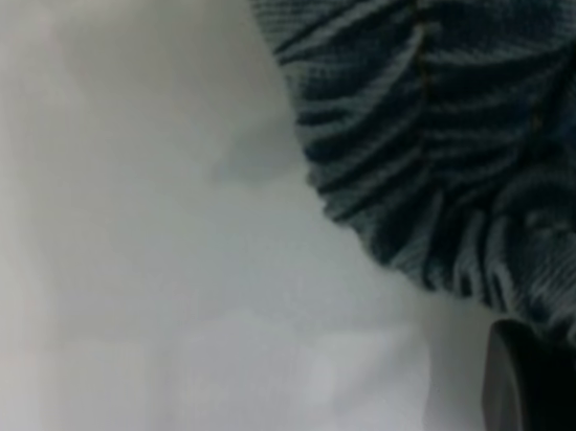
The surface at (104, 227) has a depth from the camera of 5.4 inches.
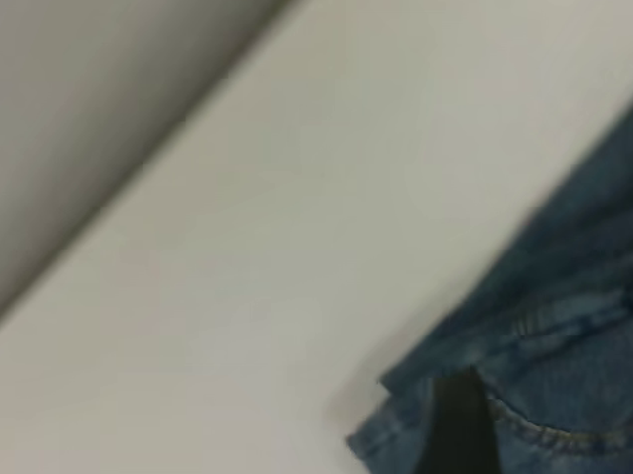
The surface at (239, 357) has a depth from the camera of 16.2 inches.
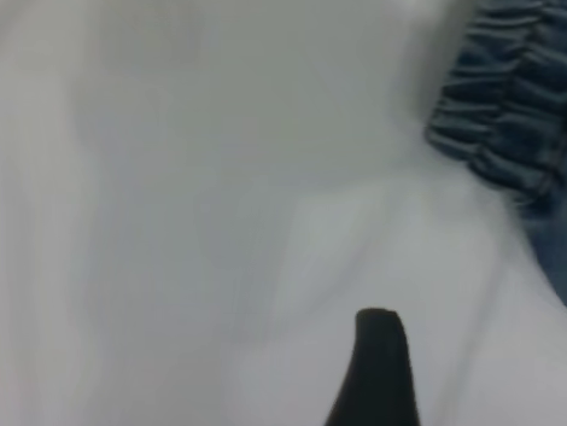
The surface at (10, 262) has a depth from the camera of 9.1 inches.
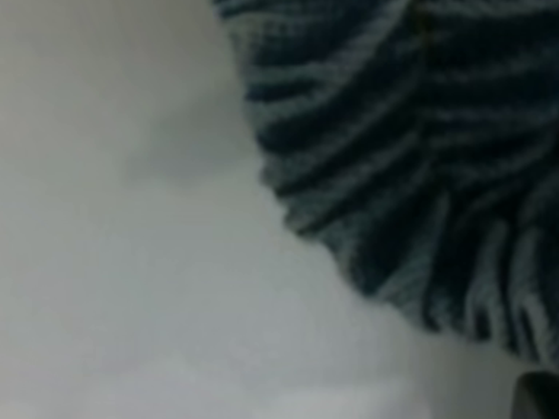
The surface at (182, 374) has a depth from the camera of 5.8 inches.
